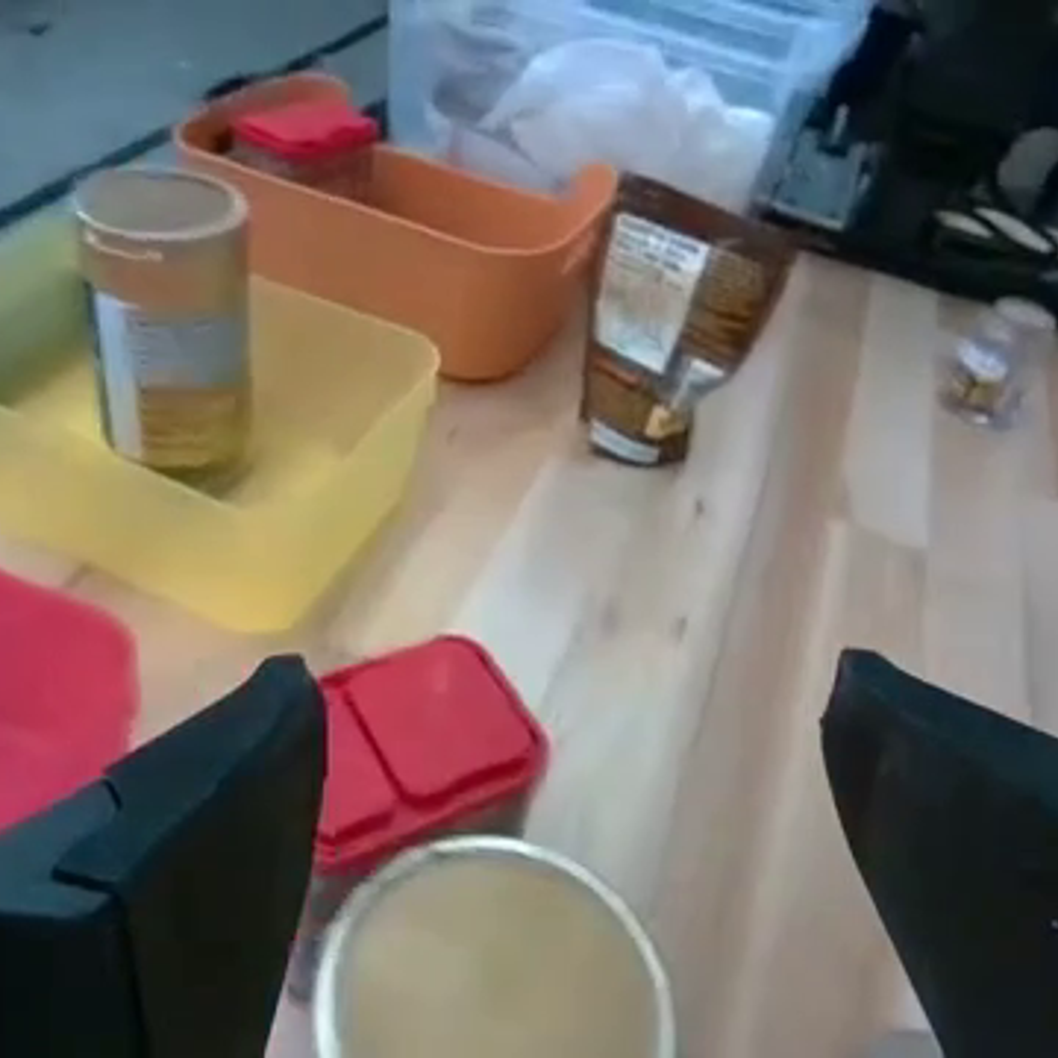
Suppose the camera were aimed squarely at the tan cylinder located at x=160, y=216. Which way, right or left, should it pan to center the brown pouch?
right

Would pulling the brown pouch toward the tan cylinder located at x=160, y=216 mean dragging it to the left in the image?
yes

